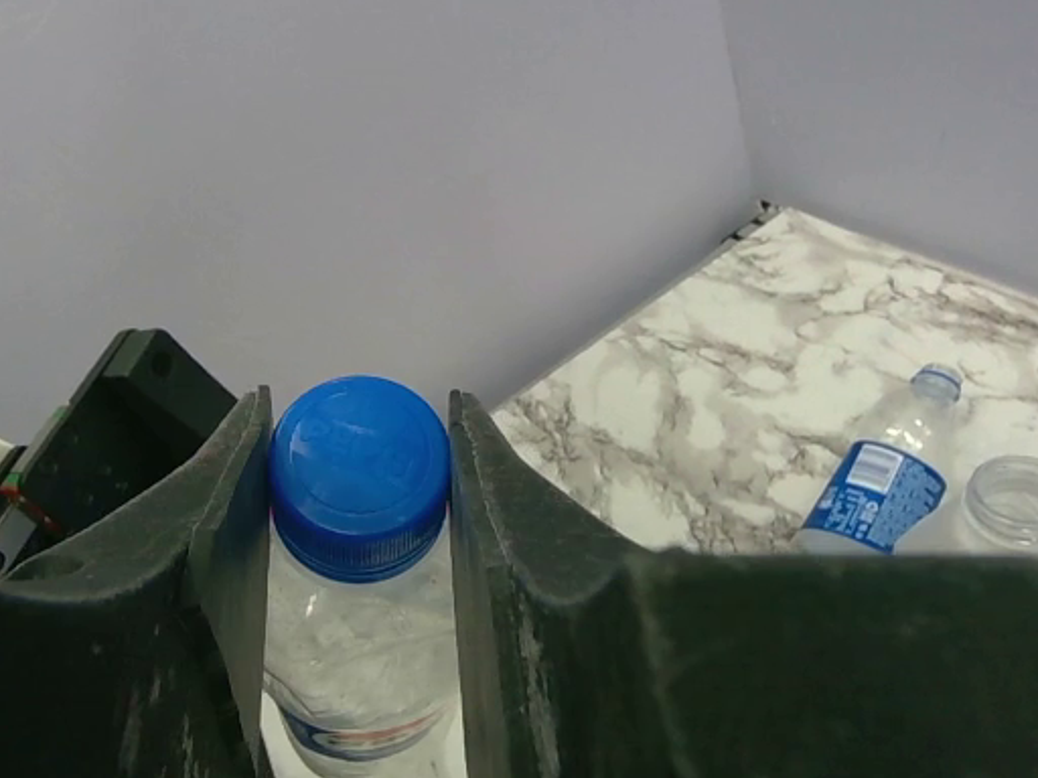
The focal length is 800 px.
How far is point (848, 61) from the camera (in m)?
0.672
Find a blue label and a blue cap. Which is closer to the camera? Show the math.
Blue label: at (880, 491), depth ≈ 51.8 cm
Blue cap: at (359, 446), depth ≈ 12.4 cm
Comparison: 12.4 < 51.8
Closer to the camera: blue cap
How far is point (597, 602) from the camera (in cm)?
3.4
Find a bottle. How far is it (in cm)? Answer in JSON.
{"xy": [359, 679], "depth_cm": 16.8}
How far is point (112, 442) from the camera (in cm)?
23.4
